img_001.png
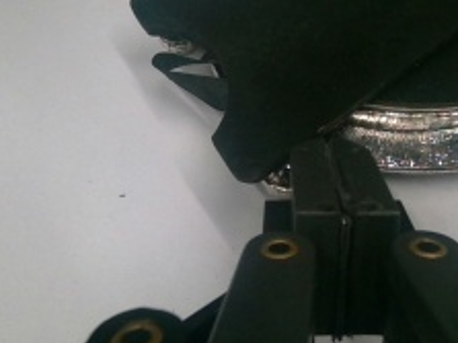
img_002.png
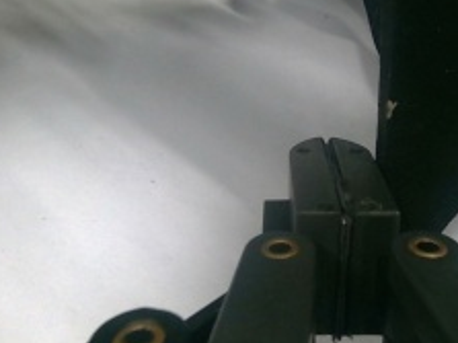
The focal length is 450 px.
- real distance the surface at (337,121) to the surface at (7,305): 4in
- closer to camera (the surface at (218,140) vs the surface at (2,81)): The surface at (218,140)
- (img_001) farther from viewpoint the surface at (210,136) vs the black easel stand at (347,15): The surface at (210,136)
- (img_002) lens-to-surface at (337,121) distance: 5in
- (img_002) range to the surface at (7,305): 4in
